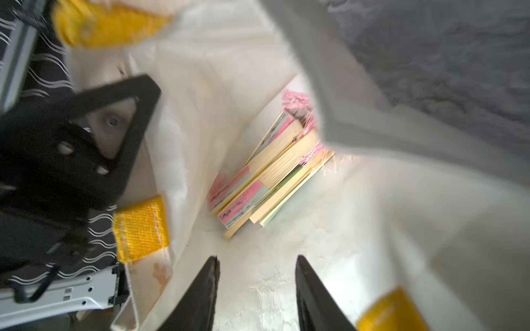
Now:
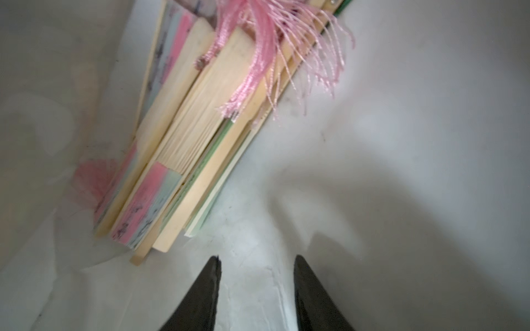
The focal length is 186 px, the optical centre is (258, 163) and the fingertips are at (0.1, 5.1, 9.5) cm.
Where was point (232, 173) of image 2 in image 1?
[294, 194]
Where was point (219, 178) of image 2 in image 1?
[284, 195]
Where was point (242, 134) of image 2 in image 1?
[305, 173]
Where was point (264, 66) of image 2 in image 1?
[322, 145]
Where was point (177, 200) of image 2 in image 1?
[261, 204]
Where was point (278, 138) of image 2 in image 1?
[322, 180]
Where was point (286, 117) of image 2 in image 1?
[328, 171]
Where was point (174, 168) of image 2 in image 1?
[266, 185]
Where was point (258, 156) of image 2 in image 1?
[309, 187]
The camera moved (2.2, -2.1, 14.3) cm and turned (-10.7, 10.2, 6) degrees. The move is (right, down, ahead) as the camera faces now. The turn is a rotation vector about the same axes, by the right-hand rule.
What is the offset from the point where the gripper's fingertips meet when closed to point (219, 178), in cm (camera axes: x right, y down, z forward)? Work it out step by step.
Same point in image 1: (284, 195)
Lens distortion: small
Corrected for the turn = (284, 195) rotated by (10.7, -10.2, -6) degrees = (252, 159)
Shift in x = 252 - 219 = 33 px
Pixels from centre = 252 - 258 = -6 px
Depth = (focal length * move right - pixels from centre * move ahead) / shift = (186 * 2.2 - (-6) * 14.3) / 33 = (409.2 - (-85.8)) / 33 = 495 / 33 = 15.0 cm
Right of the camera = (x - centre x) * depth / focal length = (219 - 258) * 15.0 / 186 = -3.1 cm
Down from the camera = (y - centre y) * depth / focal length = (178 - 163) * 15.0 / 186 = 1.2 cm
From the fingertips = (right, down, depth) - fingertips = (-3.1, 1.2, 15.0) - (0.1, 5.1, 9.5) = (-3.2, -3.9, 5.5) cm
Between the fingers? no
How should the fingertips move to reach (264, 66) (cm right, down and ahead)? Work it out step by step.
Same point in image 1: (322, 145)
Lens distortion: small
Corrected for the turn = (322, 145) rotated by (10.7, -10.2, -6) degrees = (284, 105)
Shift in y = 105 - 66 = 39 px
Pixels from centre = 105 - 163 = -58 px
Depth = (focal length * move down - pixels from centre * move ahead) / shift = (186 * (-2.1) - (-58) * 14.3) / 39 = (-390.6 - (-829.4)) / 39 = 438.8 / 39 = 11.3 cm
Right of the camera: about 0.4 cm
Down from the camera: about -5.4 cm
From the fingertips = (right, down, depth) - fingertips = (0.4, -5.4, 11.3) - (0.1, 5.1, 9.5) = (0.3, -10.5, 1.8) cm
Between the fingers? no
